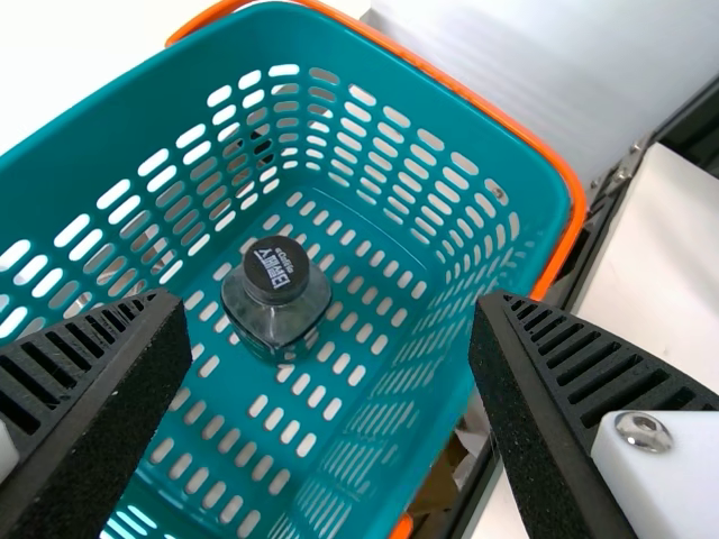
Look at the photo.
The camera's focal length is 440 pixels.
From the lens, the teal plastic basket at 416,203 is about 413 mm away.
